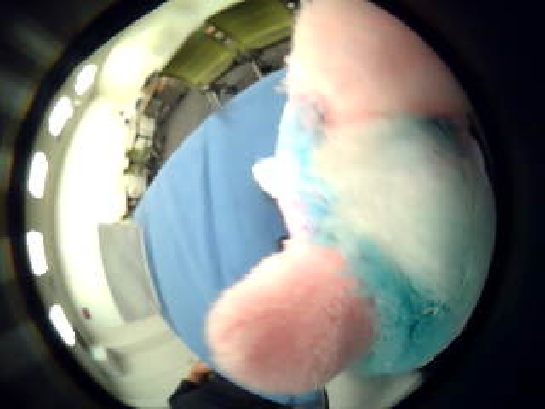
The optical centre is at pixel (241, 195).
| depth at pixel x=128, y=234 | 13.0 inches |
